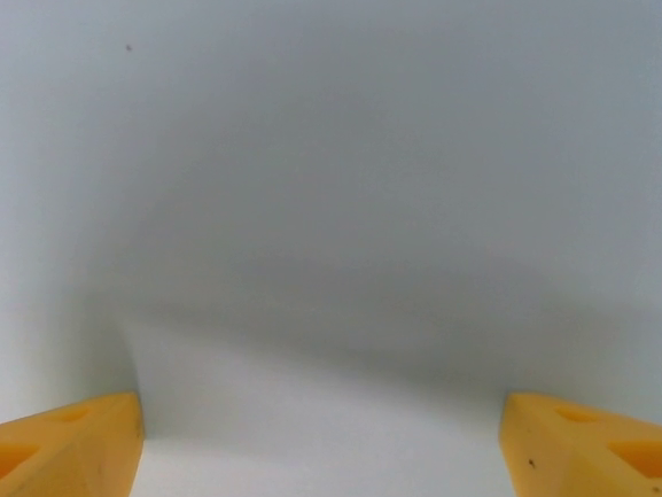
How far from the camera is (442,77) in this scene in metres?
0.076

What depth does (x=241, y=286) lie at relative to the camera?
0.086 metres

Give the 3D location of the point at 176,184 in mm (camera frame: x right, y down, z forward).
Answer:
(-28, -11, 80)

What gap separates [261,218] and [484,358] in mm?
52

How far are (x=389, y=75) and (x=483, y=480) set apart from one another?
88 millimetres

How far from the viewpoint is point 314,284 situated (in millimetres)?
86

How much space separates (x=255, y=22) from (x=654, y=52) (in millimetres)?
66

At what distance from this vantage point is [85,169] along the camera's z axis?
0.257 feet

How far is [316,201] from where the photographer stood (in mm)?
81

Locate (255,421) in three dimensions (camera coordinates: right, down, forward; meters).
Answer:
(-0.016, 0.036, 0.095)

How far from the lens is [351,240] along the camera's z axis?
0.083 m

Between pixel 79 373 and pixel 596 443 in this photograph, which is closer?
pixel 596 443

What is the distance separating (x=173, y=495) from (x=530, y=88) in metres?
0.110

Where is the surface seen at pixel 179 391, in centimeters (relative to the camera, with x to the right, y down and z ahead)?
(-3.1, 2.9, 9.2)

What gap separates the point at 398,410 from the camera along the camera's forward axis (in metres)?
0.095

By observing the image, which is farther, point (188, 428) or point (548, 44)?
point (188, 428)

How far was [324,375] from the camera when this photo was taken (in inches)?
3.61

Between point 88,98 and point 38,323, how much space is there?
4.5 centimetres

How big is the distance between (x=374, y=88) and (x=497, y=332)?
0.052 m

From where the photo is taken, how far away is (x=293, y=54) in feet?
0.242
